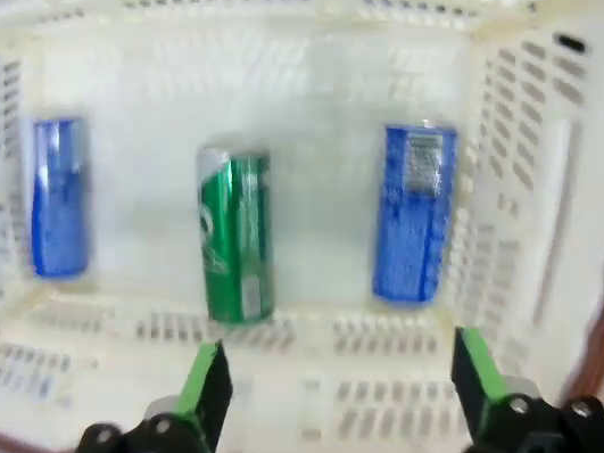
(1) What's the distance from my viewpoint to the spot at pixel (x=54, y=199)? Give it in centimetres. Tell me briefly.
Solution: Close to 29.4 cm.
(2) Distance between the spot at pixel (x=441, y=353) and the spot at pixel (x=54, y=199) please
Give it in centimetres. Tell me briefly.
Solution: Around 32.3 cm.
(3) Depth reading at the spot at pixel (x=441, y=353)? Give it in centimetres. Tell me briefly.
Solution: Roughly 27.4 cm from the viewpoint.
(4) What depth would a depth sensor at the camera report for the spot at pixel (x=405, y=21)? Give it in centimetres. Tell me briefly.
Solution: Roughly 26.0 cm from the viewpoint.
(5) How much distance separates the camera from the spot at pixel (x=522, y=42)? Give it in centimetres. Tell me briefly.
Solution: 19.5 cm or so.
